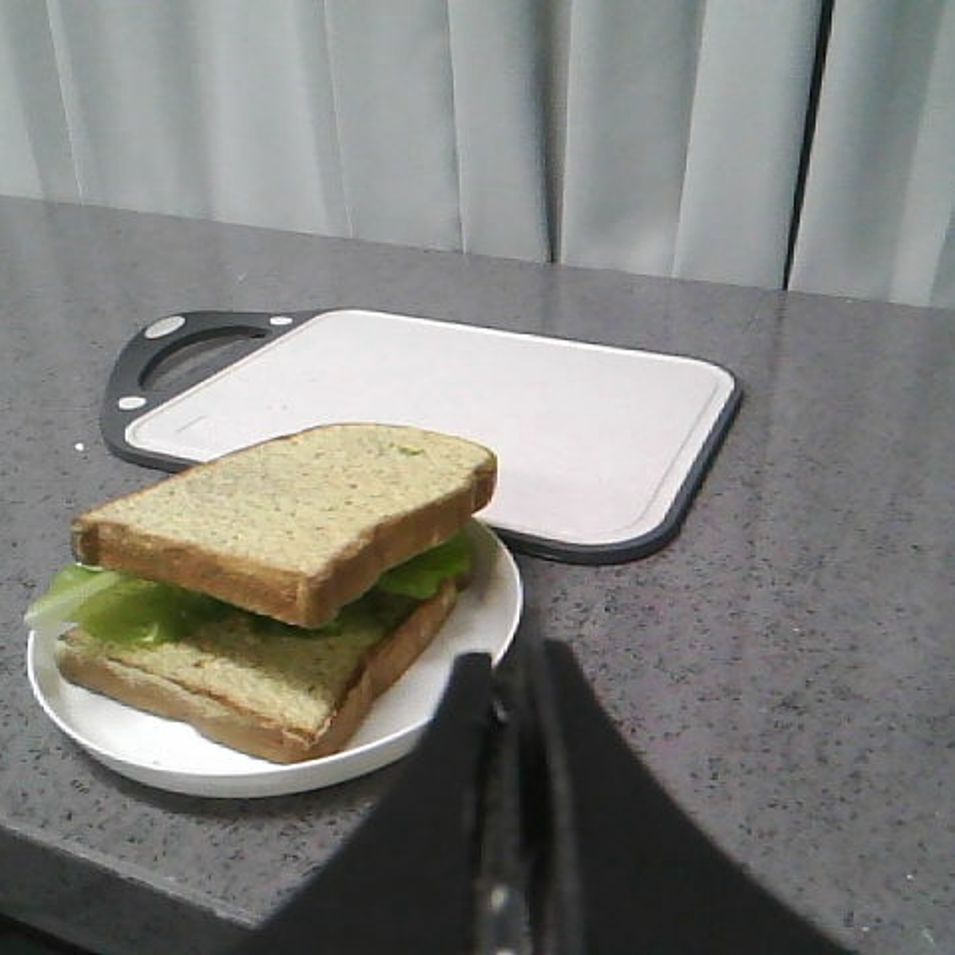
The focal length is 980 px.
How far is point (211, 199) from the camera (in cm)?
95.6
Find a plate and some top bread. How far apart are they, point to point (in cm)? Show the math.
Plate: pixel (156, 751), depth: about 33.2 cm
Top bread: pixel (285, 528), depth: about 33.2 cm
Offset in the image plane: about 8.6 cm
Depth offset = 33.2 - 33.2 = 0.0 cm
Total distance = sqrt(offset in the image plane^2 + depth offset^2) = sqrt(8.6^2 + 0.0^2) = 8.6 cm
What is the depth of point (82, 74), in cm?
94.3
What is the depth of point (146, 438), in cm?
53.4
